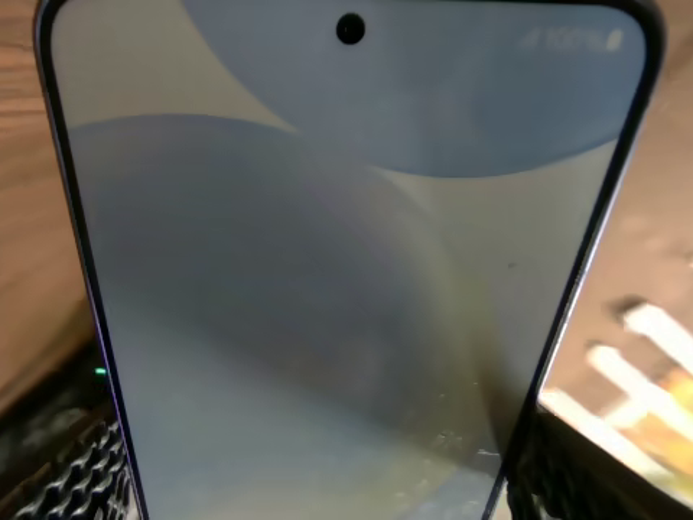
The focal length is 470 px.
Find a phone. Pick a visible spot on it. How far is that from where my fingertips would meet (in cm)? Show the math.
Where the fingertips would meet: pixel (296, 427), depth ≈ 9.5 cm
Phone: pixel (344, 159), depth ≈ 6.4 cm
Forward = object depth − fingertip depth = 6.4 − 9.5 = -3.1 cm
Right of the fingertips ≈ 0.7 cm
Down from the fingertips ≈ -4.7 cm
Straight-line distance = √(forward² + right² + down²) = √((-3.1)² + 0.7² + (-4.7)²) = 5.7 cm
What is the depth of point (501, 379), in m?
0.077
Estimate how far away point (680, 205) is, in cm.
77.8
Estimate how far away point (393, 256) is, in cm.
6.9
